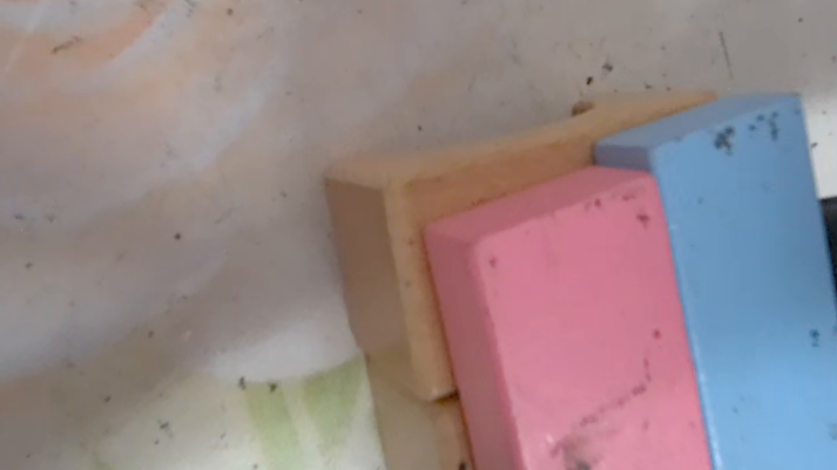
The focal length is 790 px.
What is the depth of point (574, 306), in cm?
9.8
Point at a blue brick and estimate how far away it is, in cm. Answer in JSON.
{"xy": [723, 156], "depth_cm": 10.9}
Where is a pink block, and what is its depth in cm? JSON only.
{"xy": [551, 268], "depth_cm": 9.7}
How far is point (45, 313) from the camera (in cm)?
11.3
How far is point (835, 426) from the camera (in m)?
0.118
